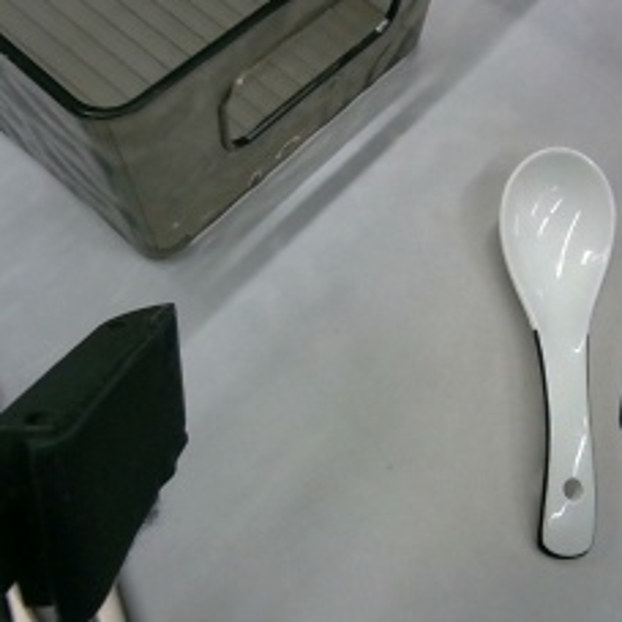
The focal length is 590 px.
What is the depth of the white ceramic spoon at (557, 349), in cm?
19.4
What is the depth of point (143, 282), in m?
0.197
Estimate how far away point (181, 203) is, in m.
0.179
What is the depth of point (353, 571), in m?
0.170
